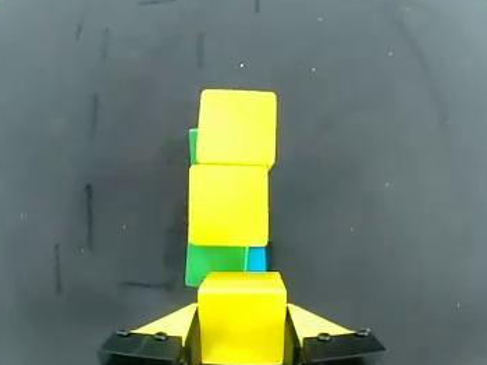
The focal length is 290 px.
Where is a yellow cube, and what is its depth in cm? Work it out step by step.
Pixel: (238, 120)
Endpoints: (197, 125), (275, 129)
Apparent span = √((275 - 197)² + (129 - 125)²) = 78 px
Real span ≈ 3.1 cm
Distance = focal length · real span / apparent span = 290 · 3.1 / 78 = 11.5 cm
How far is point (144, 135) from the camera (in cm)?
20.1
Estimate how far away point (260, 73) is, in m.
0.205
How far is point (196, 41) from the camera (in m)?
0.206
